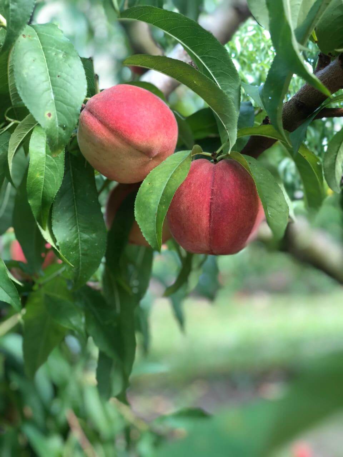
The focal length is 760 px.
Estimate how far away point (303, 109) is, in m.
0.539
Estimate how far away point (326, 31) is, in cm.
50.2
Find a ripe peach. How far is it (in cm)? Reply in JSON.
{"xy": [127, 132], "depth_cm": 52.5}
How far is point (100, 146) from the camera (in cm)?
52.7
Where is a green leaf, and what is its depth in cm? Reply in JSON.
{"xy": [79, 220], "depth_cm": 55.9}
